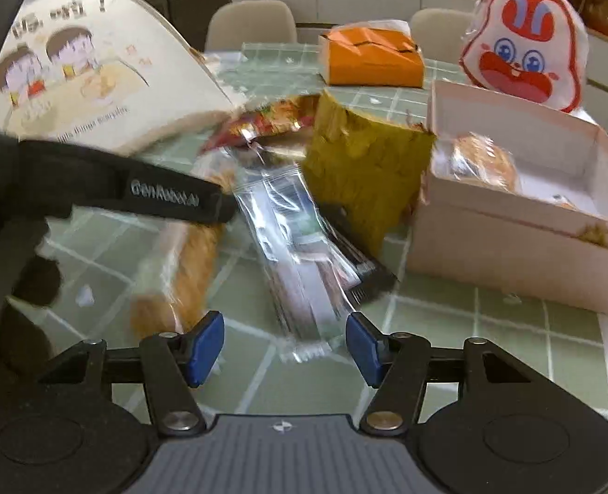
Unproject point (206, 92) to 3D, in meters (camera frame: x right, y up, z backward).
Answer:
(-0.111, 0.179, -0.362)

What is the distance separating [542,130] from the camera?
0.279 meters

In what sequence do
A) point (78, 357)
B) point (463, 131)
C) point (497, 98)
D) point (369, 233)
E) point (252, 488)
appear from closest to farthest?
point (252, 488), point (78, 357), point (369, 233), point (497, 98), point (463, 131)

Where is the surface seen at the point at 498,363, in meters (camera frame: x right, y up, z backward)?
(0.052, -0.031, -0.078)

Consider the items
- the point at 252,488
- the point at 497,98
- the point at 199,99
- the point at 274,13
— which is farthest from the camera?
the point at 274,13

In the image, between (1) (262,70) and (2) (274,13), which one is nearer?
(1) (262,70)

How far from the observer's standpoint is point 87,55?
26.8cm

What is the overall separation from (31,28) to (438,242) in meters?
0.432

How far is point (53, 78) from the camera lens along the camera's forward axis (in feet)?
0.811

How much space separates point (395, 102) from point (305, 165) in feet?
0.844

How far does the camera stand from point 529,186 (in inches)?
10.88

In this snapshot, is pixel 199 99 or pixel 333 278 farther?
pixel 199 99

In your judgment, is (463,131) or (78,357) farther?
(463,131)

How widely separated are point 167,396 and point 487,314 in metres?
0.178

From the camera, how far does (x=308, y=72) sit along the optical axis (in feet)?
1.774

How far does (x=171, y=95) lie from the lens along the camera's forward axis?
0.333m

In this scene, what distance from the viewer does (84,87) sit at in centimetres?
27.0

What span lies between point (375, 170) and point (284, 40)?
124.7cm

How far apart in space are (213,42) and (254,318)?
1402 millimetres

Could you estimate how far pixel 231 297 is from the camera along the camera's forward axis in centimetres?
19.4

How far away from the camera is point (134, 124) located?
30.8 centimetres

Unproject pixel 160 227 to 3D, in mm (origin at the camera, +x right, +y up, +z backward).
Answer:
(-106, 14, -242)

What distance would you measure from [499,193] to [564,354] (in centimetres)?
10.4
